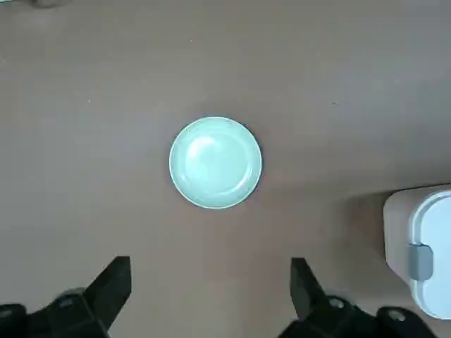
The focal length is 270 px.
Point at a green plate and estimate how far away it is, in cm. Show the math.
Position in the image: (215, 156)
Edge pixels: (169, 163), (261, 163)
Size in pixels = 261 - 169 = 92 px
Real size ≈ 20.1 cm
Depth = focal length · real size / size in pixels = 270 · 20.1 / 92 = 59.0 cm
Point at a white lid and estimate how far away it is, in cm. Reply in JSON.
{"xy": [431, 220], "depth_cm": 47.0}
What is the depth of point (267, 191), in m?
0.621
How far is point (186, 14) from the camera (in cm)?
58.2
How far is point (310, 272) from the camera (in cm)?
12.1
